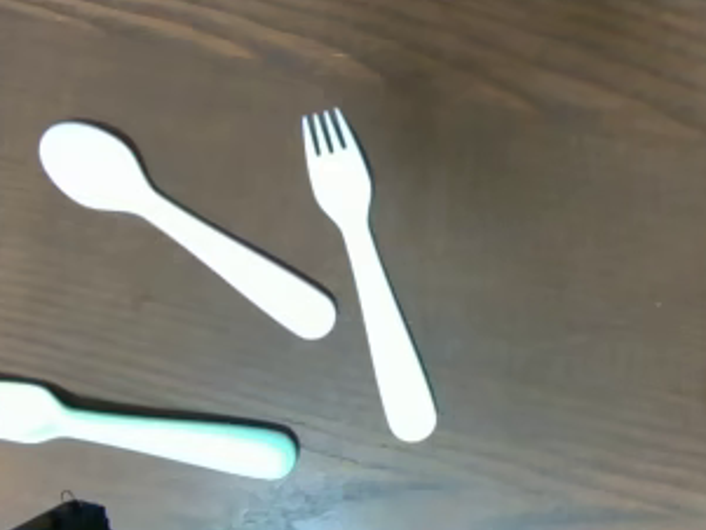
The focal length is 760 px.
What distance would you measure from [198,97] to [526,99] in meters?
0.156

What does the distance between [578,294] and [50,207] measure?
250 mm

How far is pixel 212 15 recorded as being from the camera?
1.233ft

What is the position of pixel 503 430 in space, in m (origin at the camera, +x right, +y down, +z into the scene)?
(0.071, 0.078, 0.353)

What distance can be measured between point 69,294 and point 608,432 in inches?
10.23

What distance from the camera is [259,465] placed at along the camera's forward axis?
356mm

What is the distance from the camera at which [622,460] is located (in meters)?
0.347

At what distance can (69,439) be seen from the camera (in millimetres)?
366

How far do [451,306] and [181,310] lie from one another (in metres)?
0.125

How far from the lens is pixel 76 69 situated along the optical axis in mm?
378

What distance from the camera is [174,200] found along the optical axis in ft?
1.217

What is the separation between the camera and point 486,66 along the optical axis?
0.365m

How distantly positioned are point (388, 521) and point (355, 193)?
6.06 inches

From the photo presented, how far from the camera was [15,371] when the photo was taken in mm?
371

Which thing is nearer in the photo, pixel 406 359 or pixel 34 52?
pixel 406 359

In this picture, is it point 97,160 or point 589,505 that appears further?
point 97,160

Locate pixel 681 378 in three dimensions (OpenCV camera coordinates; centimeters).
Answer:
(15.8, 5.5, 34.8)

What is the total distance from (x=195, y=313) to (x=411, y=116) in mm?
137

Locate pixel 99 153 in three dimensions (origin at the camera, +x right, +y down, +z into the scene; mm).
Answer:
(-115, -51, 373)

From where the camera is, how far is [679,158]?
13.98 inches
